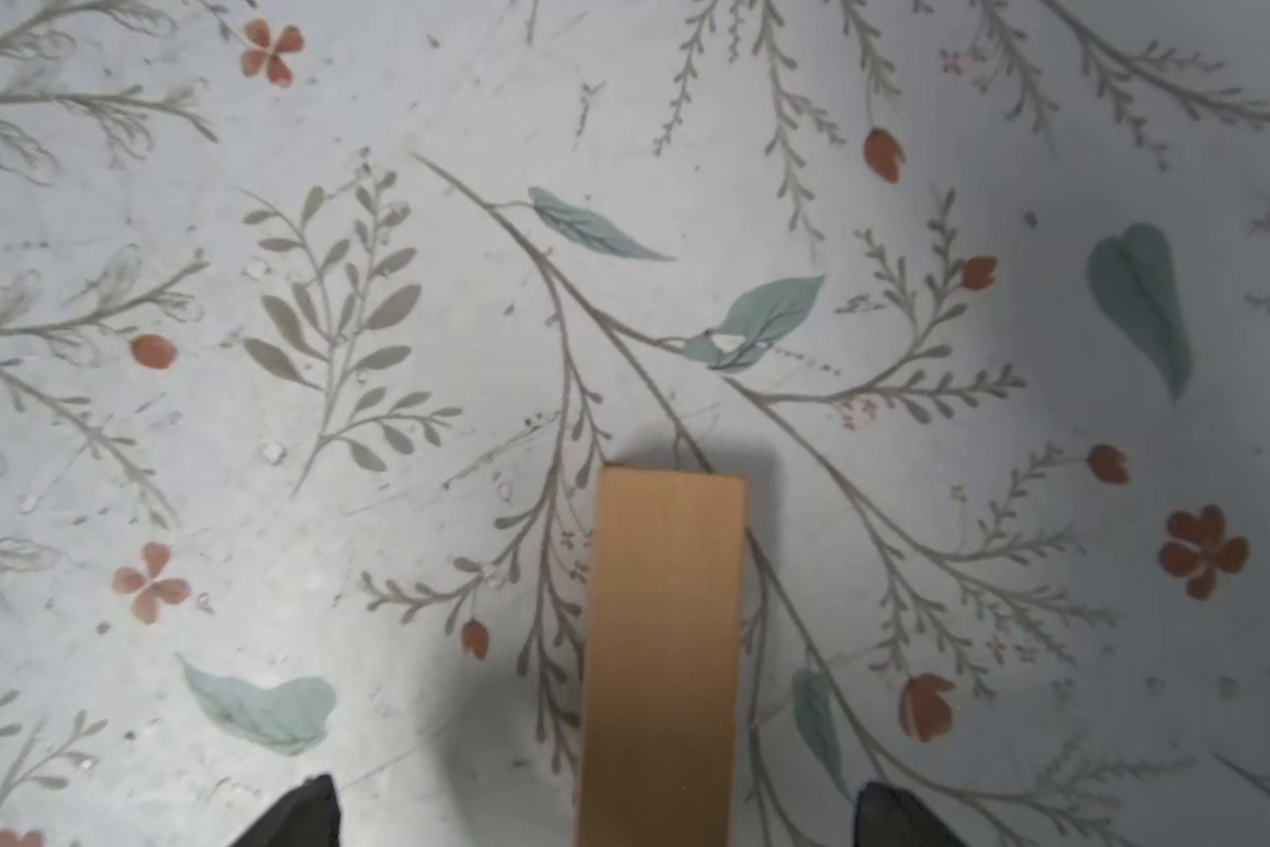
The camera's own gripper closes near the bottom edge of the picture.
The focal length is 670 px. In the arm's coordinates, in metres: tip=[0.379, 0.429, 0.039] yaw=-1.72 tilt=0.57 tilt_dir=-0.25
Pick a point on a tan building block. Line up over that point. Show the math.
Tan building block: pixel (656, 716)
Spot straight below the gripper: (606, 800)
Offset right in the picture ≈ 0.007 m
Offset up in the picture ≈ 0.012 m
Picture right, in the arm's axes = (cos(yaw), sin(yaw)) = (cos(-1.72), sin(-1.72)) = (-0.149, -0.989)
Picture up, in the arm's axes = (-sin(yaw), cos(yaw)) = (0.989, -0.149)
Move = offset right × picture right + offset up × picture up = 0.007 × (-0.149, -0.989) + 0.012 × (0.989, -0.149) = (0.011, -0.009) m
Target = tip + move = (0.379, 0.429) + (0.011, -0.009) = (0.390, 0.420) m
Distance to move = √(0.011² + (-0.009)²) = 0.014 m
Lined up already (within 0.02 m)? 0.014 < 0.02, so yes
